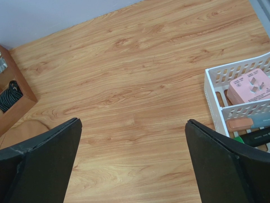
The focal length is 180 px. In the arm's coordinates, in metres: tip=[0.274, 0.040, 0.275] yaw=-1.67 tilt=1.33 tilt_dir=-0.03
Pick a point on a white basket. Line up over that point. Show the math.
White basket: pixel (210, 86)
Spot straight below the gripper: (172, 160)
Gap right in the picture ≈ 0.090 m
Gap up in the picture ≈ 0.112 m
Picture right, in the arm's axes = (cos(yaw), sin(yaw)) = (cos(-1.67), sin(-1.67)) = (-0.099, -0.995)
Picture up, in the arm's axes = (-sin(yaw), cos(yaw)) = (0.995, -0.099)
Move = gap right × picture right + gap up × picture up = 0.090 × (-0.099, -0.995) + 0.112 × (0.995, -0.099) = (0.103, -0.101) m
New position = tip + move = (0.274, 0.040) + (0.103, -0.101) = (0.377, -0.061) m
Length of the move = √(0.103² + (-0.101)²) = 0.144 m
Already lined up (within 0.02 m)? 0.144 ≥ 0.02, so no
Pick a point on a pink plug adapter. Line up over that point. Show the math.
Pink plug adapter: pixel (253, 89)
Spot straight below the gripper: (172, 160)
Gap right in the picture ≈ 0.164 m
Gap up in the picture ≈ 0.109 m
Picture right, in the arm's axes = (cos(yaw), sin(yaw)) = (cos(-1.67), sin(-1.67)) = (-0.099, -0.995)
Picture up, in the arm's axes = (-sin(yaw), cos(yaw)) = (0.995, -0.099)
Move = gap right × picture right + gap up × picture up = 0.164 × (-0.099, -0.995) + 0.109 × (0.995, -0.099) = (0.092, -0.174) m
New position = tip + move = (0.274, 0.040) + (0.092, -0.174) = (0.366, -0.134) m
Length of the move = √(0.092² + (-0.174)²) = 0.197 m
Already lined up (within 0.02 m)? 0.197 ≥ 0.02, so no
